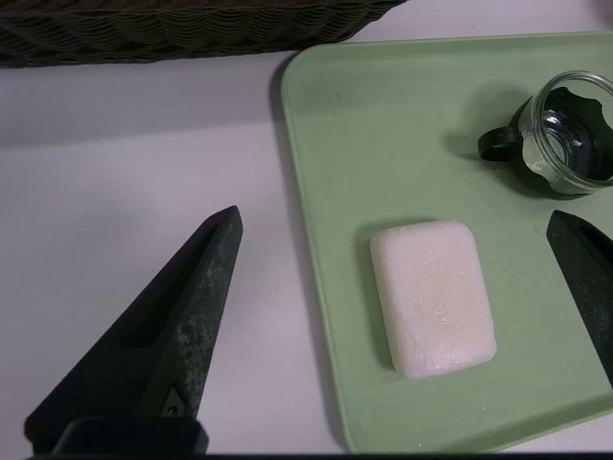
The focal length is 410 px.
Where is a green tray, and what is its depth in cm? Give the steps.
Location: (394, 103)
Edges: (522, 36), (543, 433)
Size in the image = √((543 − 522)² + (433 − 36)²) = 398 px
Physical size ≈ 28.2 cm
Distance = focal length × physical size / size in the image = 410 × 28.2 / 398 = 29.1 cm
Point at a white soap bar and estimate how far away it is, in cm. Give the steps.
Location: (426, 257)
Edges: (418, 224), (449, 372)
Size in the image = √((449 − 418)² + (372 − 224)²) = 151 px
Physical size ≈ 8.4 cm
Distance = focal length × physical size / size in the image = 410 × 8.4 / 151 = 22.8 cm
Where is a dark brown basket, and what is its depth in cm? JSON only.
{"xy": [10, 32], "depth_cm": 19.2}
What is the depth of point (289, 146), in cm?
26.5
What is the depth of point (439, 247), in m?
0.241
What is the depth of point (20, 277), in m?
0.220
